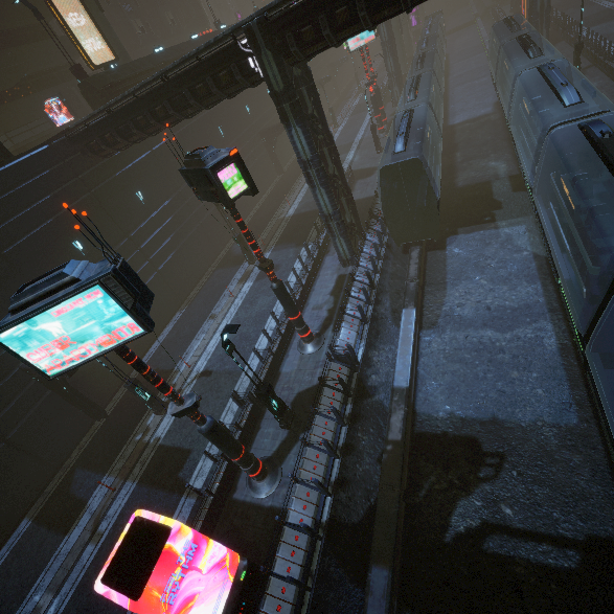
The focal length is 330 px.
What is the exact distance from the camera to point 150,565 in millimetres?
7086

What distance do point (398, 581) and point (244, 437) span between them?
6.80m

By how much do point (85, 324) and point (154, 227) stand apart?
18193mm

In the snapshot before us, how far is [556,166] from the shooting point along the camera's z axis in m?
13.3

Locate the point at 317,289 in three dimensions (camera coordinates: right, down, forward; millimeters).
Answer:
(587, -1052, 19321)

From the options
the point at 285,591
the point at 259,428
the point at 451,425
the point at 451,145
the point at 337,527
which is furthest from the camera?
the point at 451,145

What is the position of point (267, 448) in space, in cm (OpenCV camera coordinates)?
(-156, 548, 1314)

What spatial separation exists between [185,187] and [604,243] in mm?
25001

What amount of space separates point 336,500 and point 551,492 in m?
6.25

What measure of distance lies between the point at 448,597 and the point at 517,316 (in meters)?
10.3

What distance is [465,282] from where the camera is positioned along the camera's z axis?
16.7 meters

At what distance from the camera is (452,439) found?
38.8 ft

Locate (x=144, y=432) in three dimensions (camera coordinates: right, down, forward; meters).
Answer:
(-7.93, 6.11, 16.36)

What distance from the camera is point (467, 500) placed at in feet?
34.2

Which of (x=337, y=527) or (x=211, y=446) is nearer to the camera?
(x=337, y=527)

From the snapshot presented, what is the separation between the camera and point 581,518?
919cm

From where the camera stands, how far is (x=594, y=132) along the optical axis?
1052 centimetres

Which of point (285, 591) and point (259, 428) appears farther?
point (259, 428)

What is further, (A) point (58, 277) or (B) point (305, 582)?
(B) point (305, 582)

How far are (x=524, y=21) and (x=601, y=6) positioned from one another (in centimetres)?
748

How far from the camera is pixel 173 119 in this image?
52.7ft

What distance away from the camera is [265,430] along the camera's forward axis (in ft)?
45.2

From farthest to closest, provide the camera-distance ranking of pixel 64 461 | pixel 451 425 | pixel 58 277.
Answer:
1. pixel 64 461
2. pixel 451 425
3. pixel 58 277
